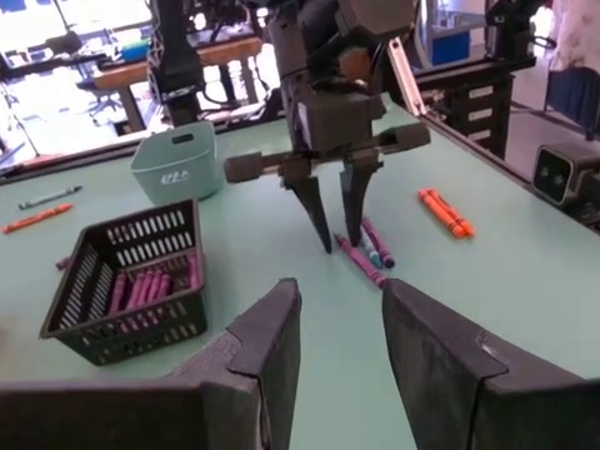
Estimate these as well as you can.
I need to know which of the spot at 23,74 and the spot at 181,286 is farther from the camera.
spot at 23,74

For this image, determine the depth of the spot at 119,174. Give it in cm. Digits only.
65.8

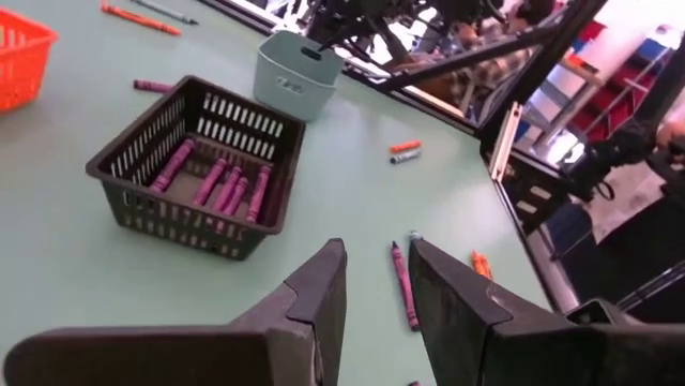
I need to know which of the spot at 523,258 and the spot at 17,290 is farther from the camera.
spot at 523,258

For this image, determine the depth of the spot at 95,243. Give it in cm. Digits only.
21.3

